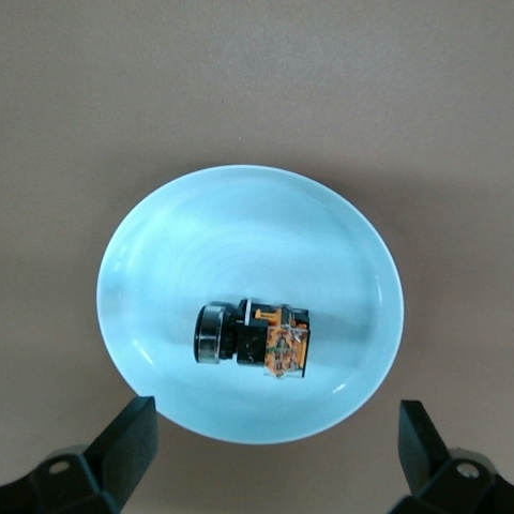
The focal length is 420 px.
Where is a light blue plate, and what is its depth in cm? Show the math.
Position in the image: (226, 232)
Edge pixels: (97, 304), (403, 304)
Size in pixels = 403 - 97 = 306 px
Physical size ≈ 18.3 cm
Distance from the camera = focal length · physical size / size in pixels = 420 · 18.3 / 306 = 25.1 cm
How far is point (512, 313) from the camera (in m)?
0.268
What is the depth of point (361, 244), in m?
0.250
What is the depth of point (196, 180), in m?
0.230
